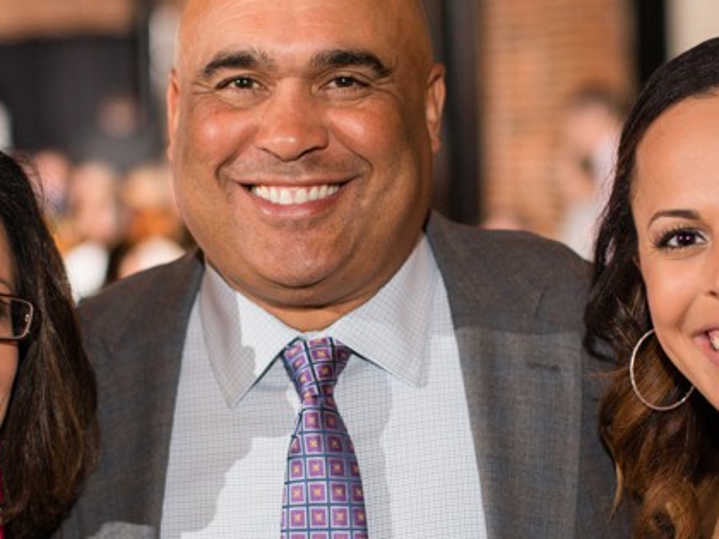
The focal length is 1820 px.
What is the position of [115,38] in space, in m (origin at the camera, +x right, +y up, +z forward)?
(-2.56, 2.42, 19.15)

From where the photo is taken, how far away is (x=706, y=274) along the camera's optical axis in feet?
6.19

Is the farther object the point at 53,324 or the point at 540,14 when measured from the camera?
the point at 540,14

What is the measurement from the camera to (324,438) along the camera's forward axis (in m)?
2.18

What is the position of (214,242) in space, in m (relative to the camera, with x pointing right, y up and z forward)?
(-0.18, 0.03, 2.28)

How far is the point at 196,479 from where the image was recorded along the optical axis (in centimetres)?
224

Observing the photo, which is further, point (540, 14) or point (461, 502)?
point (540, 14)

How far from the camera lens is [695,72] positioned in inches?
78.5

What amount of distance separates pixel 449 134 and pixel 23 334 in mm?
8653

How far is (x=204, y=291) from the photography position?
94.2 inches

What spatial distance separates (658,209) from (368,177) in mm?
438

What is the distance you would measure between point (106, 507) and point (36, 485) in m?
0.09

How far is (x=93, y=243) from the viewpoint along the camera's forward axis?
7.67 m

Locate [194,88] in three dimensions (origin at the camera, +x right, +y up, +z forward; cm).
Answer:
(-21, 23, 231)

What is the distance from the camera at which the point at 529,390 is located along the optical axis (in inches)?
87.6

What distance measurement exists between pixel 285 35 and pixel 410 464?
1.81ft

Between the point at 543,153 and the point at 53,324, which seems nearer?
the point at 53,324

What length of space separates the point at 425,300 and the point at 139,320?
1.24ft

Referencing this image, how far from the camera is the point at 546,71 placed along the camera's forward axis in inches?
377

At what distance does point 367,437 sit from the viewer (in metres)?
2.24

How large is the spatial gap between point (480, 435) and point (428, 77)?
50 centimetres
